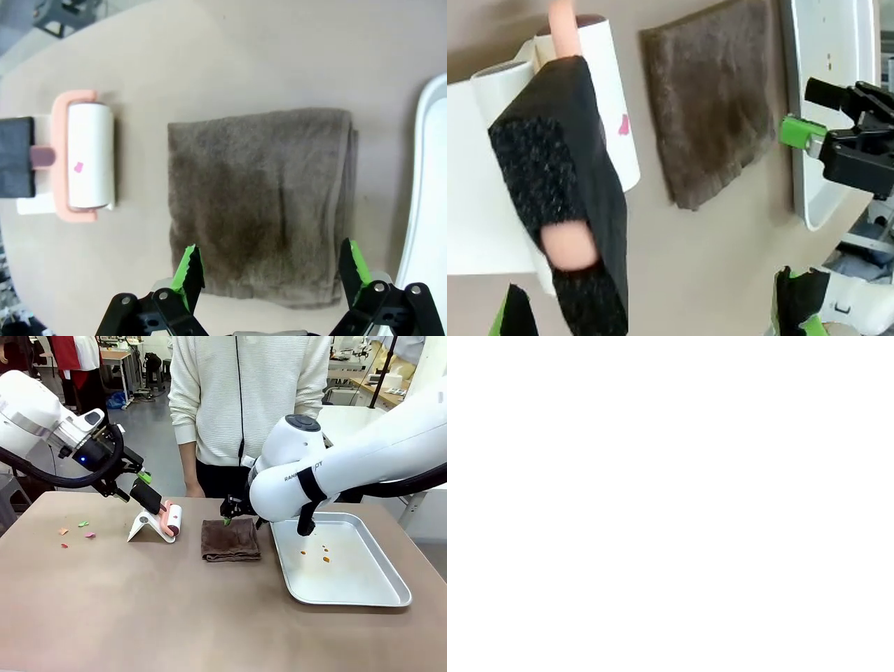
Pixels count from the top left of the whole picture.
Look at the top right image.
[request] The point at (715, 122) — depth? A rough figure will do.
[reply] 40cm.
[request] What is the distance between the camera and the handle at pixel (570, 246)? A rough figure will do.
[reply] 12cm.
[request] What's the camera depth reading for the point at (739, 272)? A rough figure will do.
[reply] 51cm.
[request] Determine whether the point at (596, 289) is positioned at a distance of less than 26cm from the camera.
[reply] Yes.
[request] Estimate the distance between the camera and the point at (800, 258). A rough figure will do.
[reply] 65cm.
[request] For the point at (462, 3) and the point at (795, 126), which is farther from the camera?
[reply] The point at (795, 126).
